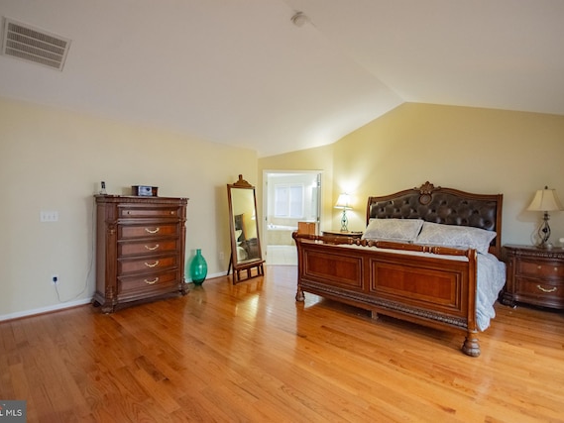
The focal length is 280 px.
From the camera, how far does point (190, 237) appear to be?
429cm

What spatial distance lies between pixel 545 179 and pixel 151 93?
4871mm

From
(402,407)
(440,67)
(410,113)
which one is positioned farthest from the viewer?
(410,113)

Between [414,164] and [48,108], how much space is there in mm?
4951

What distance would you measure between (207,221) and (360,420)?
3521mm

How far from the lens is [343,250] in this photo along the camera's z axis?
3142 millimetres

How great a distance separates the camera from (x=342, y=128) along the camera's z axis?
16.4 feet

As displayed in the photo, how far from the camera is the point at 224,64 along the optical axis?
9.25ft

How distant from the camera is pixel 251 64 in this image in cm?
288

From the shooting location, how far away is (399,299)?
9.08ft

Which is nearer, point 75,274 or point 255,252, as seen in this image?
point 75,274

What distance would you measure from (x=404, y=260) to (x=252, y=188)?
9.62ft

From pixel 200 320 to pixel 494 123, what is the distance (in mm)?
4501

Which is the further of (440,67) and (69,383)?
(440,67)

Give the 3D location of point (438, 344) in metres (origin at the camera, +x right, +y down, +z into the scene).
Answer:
(1.40, 1.19, 2.53)

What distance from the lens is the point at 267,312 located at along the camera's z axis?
3163mm

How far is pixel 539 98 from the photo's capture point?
3.10 m

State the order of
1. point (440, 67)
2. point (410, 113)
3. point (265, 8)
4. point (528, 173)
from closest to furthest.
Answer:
point (265, 8)
point (440, 67)
point (528, 173)
point (410, 113)

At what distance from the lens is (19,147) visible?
2.82 meters

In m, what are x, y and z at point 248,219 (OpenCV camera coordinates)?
(-0.60, 0.14, 4.84)

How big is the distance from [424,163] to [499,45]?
2312 mm

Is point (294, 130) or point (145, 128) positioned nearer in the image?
point (145, 128)

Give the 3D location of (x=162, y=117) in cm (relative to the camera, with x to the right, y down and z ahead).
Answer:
(-157, -123, 357)
